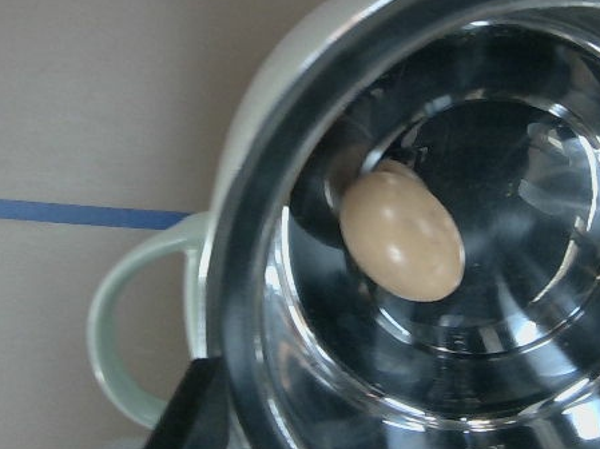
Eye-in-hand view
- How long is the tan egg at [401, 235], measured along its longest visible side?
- It's 59 millimetres long.
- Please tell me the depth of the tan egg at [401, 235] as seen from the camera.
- Roughly 242 millimetres from the viewpoint.
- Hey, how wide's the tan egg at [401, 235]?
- About 42 millimetres across.
